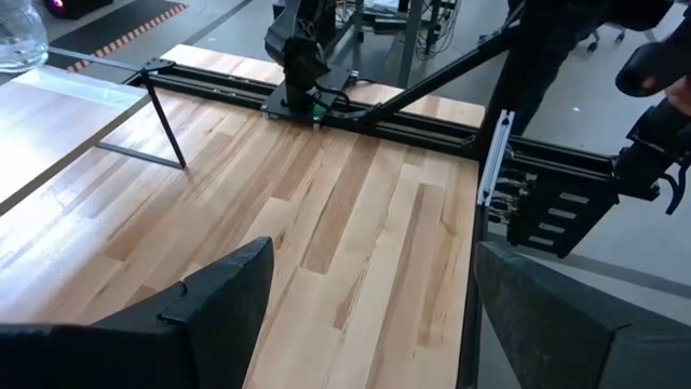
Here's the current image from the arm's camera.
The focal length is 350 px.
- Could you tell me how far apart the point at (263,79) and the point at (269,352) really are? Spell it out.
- two feet
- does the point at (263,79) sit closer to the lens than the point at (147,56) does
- yes
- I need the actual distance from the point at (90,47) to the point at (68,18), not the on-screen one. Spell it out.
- two feet
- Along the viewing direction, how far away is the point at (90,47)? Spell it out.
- eight feet
